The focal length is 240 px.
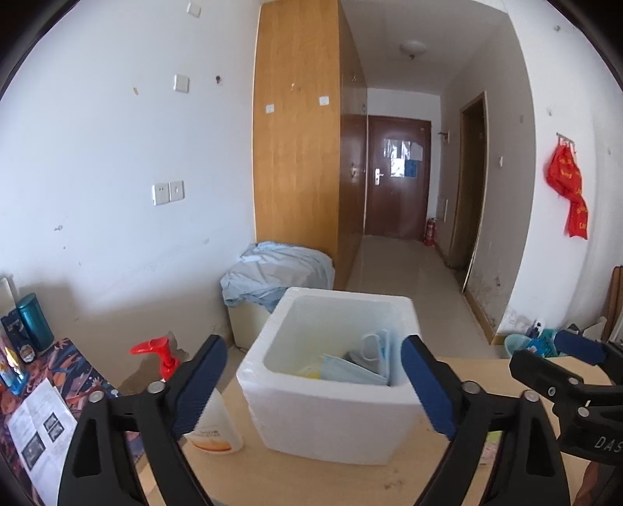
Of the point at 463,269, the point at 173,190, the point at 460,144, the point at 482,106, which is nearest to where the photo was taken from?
the point at 173,190

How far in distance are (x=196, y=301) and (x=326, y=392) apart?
44.98 inches

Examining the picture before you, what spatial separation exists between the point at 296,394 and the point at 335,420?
0.048 metres

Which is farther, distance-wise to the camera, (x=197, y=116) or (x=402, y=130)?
(x=402, y=130)

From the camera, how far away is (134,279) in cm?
75.0

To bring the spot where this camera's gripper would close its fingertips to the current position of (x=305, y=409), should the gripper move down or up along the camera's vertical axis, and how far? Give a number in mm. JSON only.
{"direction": "down", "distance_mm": 88}

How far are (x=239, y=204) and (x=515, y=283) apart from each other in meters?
1.886

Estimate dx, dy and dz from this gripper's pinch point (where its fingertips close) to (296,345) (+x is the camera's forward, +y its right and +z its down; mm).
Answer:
(198, -22, 71)

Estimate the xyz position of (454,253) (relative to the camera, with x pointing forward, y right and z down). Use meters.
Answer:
(2.606, 1.767, -0.216)

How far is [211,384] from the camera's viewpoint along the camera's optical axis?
3.36 inches

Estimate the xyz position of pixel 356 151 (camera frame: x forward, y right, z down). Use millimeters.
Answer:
(2099, 427, -1155)

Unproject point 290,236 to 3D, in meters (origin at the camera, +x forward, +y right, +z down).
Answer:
(1.612, -0.150, -0.231)

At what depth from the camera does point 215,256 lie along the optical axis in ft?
4.137

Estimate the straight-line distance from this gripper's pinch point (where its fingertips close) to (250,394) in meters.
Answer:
0.118

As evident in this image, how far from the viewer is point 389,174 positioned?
11.342 ft

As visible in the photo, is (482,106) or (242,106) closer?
(242,106)

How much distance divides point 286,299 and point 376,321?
127mm

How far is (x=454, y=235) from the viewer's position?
2540 mm

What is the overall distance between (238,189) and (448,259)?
2.564 meters

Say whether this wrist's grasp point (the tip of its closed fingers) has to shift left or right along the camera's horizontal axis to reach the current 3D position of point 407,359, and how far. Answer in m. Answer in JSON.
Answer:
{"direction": "right", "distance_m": 0.043}

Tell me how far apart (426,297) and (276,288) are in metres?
1.536

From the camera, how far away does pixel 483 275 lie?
1.690 m

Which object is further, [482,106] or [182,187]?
[482,106]

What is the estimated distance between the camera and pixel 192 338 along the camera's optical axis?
1.122 meters

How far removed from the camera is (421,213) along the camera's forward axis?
3.551 metres

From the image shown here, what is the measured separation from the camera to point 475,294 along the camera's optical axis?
1815 mm

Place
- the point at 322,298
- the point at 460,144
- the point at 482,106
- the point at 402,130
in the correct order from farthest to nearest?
1. the point at 402,130
2. the point at 460,144
3. the point at 482,106
4. the point at 322,298
